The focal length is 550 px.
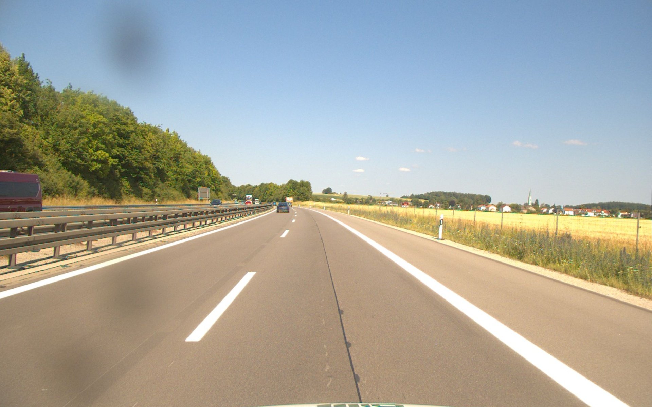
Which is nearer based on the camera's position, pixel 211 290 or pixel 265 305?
pixel 265 305

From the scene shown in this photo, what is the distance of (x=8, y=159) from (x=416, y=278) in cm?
4549

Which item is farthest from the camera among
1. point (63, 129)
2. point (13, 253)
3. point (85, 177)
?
point (85, 177)

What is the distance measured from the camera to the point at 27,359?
17.5ft

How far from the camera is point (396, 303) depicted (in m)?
8.31

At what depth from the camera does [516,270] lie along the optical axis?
12.6 metres

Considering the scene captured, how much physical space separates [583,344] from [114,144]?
7056 centimetres

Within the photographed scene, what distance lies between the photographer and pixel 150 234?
21.6 meters

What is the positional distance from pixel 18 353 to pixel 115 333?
106 cm

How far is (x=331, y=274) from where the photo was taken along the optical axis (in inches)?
453

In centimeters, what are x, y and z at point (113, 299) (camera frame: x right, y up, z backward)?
(-337, -146, -848)

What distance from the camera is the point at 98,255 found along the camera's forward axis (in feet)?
48.6

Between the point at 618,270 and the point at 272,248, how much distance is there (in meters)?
10.2

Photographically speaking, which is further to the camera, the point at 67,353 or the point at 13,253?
the point at 13,253

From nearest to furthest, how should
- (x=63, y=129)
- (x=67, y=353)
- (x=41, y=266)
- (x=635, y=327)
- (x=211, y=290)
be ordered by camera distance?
1. (x=67, y=353)
2. (x=635, y=327)
3. (x=211, y=290)
4. (x=41, y=266)
5. (x=63, y=129)

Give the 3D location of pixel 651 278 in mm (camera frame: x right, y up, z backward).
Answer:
(6881, -1601, -11781)

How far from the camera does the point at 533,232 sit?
17.6m

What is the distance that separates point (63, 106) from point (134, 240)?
51693 mm

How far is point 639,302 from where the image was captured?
884 centimetres

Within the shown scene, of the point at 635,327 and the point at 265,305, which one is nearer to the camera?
the point at 635,327

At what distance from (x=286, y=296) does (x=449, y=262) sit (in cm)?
643

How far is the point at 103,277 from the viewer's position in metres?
10.7

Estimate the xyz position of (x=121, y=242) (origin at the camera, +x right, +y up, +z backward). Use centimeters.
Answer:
(-719, -138, -1874)
